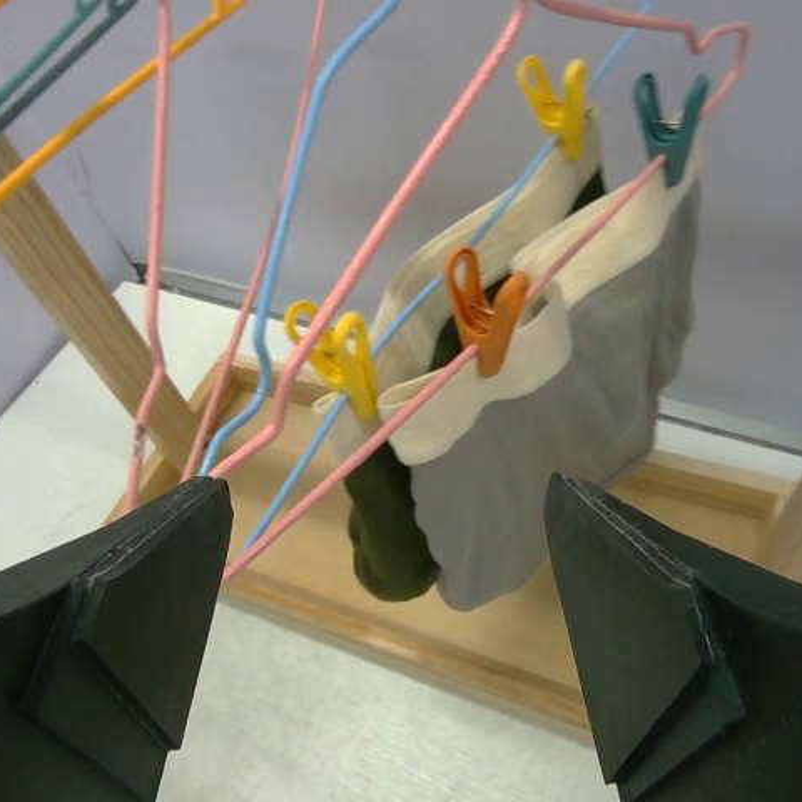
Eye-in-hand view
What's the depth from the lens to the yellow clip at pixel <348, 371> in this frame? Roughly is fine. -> Close to 10 in.
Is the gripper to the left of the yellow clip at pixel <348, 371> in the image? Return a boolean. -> false
